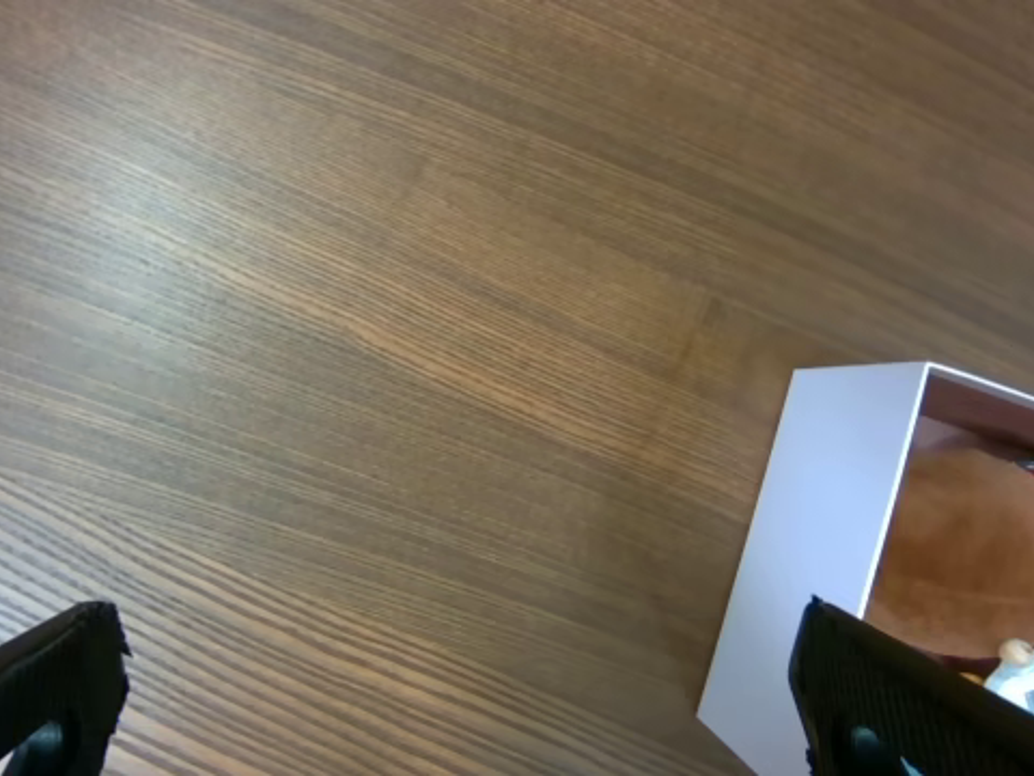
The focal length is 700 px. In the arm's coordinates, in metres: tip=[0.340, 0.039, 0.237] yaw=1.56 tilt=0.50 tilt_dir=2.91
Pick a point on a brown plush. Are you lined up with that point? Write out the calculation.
Brown plush: at (974, 589)
Where the gripper would land: (398, 474)
Error right in the picture ≈ 0.241 m
Error up in the picture ≈ -0.043 m
Picture right, in the arm's axes = (cos(yaw), sin(yaw)) = (cos(1.56), sin(1.56)) = (0.011, 1.000)
Picture up, in the arm's axes = (-sin(yaw), cos(yaw)) = (-1.000, 0.011)
Move = error right × picture right + error up × picture up = 0.241 × (0.011, 1.000) + (-0.043) × (-1.000, 0.011) = (0.046, 0.241) m
Goal = tip + move = (0.340, 0.039) + (0.046, 0.241) = (0.386, 0.280) m
Distance to move = √(0.046² + 0.241²) = 0.245 m
Lined up (within 0.02 m)? 0.245 ≥ 0.02, so no
